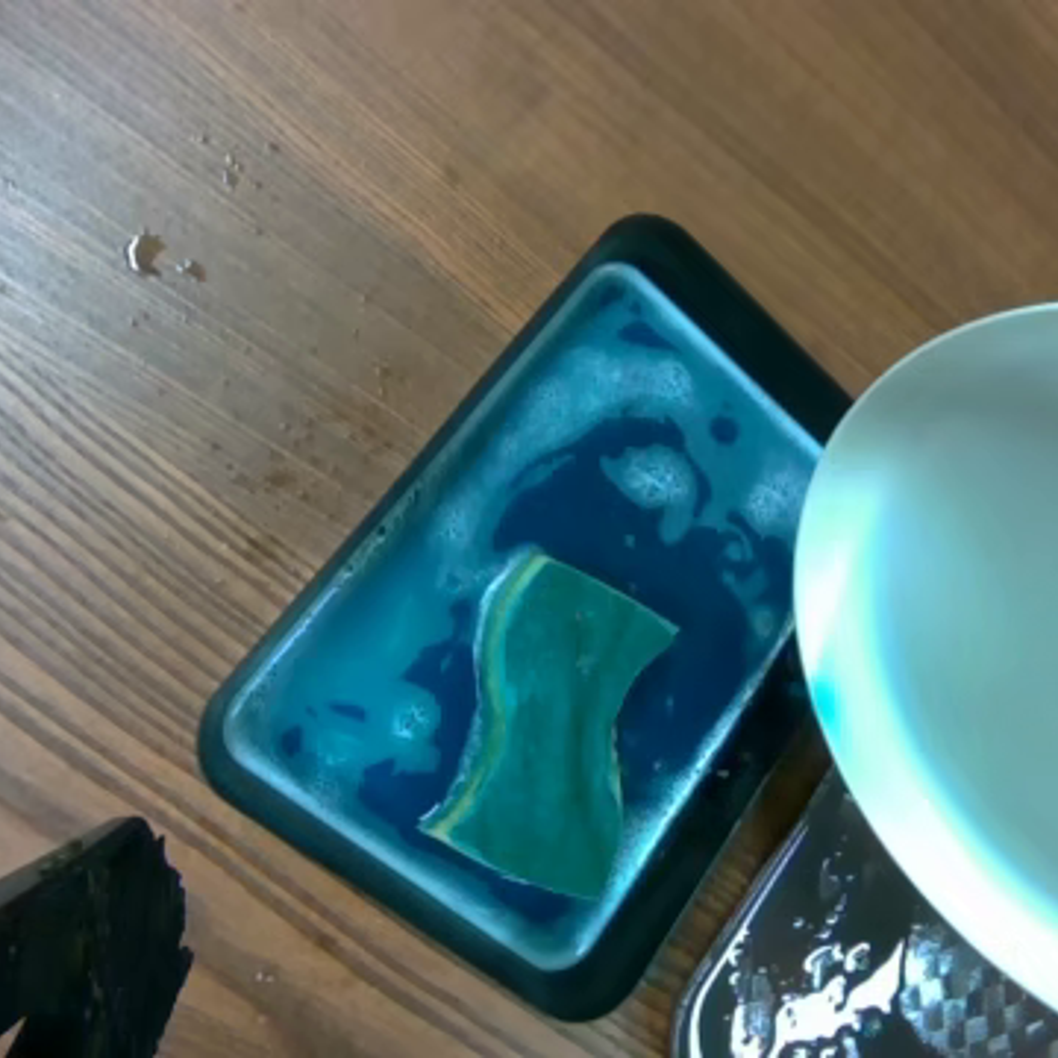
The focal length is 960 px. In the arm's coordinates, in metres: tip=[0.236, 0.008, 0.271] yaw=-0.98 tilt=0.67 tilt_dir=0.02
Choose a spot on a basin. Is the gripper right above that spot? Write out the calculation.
Basin: pixel (339, 662)
Where the gripper would land: (347, 688)
Gap right in the image ≈ -0.003 m
Gap up in the image ≈ 0.009 m
Image right, in the arm's axes = (cos(yaw), sin(yaw)) = (cos(-0.98), sin(-0.98)) = (0.557, -0.830)
Image up, in the arm's axes = (-sin(yaw), cos(yaw)) = (0.830, 0.557)
Move = gap right * image right + gap up * image up = -0.003 * (0.557, -0.830) + 0.009 * (0.830, 0.557) = (0.006, 0.008) m
New position = tip + move = (0.236, 0.008) + (0.006, 0.008) = (0.242, 0.016) m
Length of the move = sqrt(0.006^2 + 0.008^2) = 0.010 m
Lined up (within 0.02 m)? 0.010 < 0.02, so yes
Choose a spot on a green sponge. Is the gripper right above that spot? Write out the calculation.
Green sponge: pixel (553, 730)
Where the gripper would land: (347, 688)
Gap right in the image ≈ 0.079 m
Gap up in the image ≈ -0.018 m
Image right, in the arm's axes = (cos(yaw), sin(yaw)) = (cos(-0.98), sin(-0.98)) = (0.557, -0.830)
Image up, in the arm's axes = (-sin(yaw), cos(yaw)) = (0.830, 0.557)
Move = gap right * image right + gap up * image up = 0.079 * (0.557, -0.830) + (-0.018) * (0.830, 0.557) = (0.029, -0.076) m
New position = tip + move = (0.236, 0.008) + (0.029, -0.076) = (0.265, -0.068) m
Length of the move = sqrt(0.029^2 + (-0.076)^2) = 0.081 m
Lined up (within 0.02 m)? 0.081 >= 0.02, so no
